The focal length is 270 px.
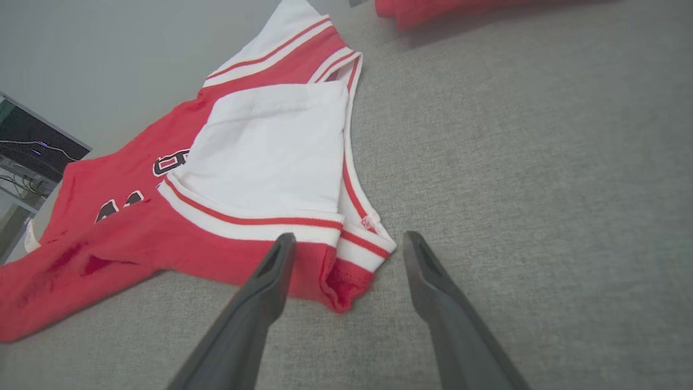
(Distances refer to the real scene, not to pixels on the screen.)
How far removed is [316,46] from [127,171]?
0.763 ft

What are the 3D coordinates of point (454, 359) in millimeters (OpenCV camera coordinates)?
(26, 34, 63)

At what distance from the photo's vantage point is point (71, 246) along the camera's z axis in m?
0.20

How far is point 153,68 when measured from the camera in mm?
633

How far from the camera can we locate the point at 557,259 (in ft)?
0.29

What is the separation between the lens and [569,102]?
114mm

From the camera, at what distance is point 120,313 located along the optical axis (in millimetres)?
186

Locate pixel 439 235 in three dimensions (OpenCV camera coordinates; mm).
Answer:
(40, 8, 111)

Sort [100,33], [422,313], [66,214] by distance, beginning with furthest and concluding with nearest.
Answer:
[100,33] → [66,214] → [422,313]

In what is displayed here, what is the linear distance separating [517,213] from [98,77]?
0.96 meters

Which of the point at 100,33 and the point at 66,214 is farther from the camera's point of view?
the point at 100,33

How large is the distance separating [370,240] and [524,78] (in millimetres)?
111

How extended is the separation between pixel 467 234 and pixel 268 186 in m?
0.11

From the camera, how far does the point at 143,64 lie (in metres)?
0.63

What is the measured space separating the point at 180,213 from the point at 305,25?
18.6cm

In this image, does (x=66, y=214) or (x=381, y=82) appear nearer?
(x=381, y=82)

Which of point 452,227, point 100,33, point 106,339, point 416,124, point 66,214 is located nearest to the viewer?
point 452,227

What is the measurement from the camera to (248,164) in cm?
16.7

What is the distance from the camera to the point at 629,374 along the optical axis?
0.228 feet

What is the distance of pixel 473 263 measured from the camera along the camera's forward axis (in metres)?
0.10

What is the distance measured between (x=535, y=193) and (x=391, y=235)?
0.06m

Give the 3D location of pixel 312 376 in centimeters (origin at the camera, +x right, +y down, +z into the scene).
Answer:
(-1.4, 6.6, 10.9)

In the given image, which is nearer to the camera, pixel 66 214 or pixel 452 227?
pixel 452 227
